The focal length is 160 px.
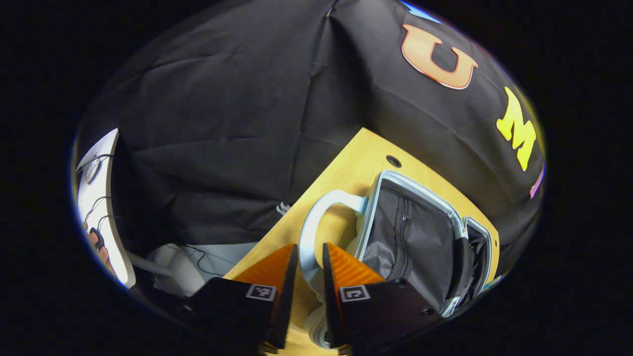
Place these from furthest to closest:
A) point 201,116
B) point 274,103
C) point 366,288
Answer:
point 274,103 → point 201,116 → point 366,288

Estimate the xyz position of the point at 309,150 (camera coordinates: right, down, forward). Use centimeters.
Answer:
(-2.3, -14.6, 63.6)

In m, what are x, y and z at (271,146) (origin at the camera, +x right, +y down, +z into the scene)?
(-0.161, -0.148, 0.555)

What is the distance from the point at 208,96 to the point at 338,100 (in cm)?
43.7

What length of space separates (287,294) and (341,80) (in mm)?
613

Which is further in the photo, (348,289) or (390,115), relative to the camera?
(390,115)

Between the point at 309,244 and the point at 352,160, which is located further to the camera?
the point at 352,160

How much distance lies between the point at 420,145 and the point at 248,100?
1.955 ft

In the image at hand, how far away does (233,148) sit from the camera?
479mm

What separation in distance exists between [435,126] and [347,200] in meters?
0.477

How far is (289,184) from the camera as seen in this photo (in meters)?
0.724

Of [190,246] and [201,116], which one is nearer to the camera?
[201,116]

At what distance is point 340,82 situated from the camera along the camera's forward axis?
0.448m

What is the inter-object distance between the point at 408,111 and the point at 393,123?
0.077m

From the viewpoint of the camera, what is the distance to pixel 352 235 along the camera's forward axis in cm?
21.8

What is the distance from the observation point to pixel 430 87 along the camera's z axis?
1.039 feet

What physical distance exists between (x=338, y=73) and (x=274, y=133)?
1.113 feet

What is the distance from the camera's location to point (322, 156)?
2.140ft

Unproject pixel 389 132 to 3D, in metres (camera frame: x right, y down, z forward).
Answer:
(0.263, -0.200, 0.493)

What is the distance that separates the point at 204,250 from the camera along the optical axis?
0.585m

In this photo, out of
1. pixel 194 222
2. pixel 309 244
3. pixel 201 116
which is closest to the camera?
pixel 309 244

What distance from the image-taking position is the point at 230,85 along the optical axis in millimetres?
328

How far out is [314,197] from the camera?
0.823 ft
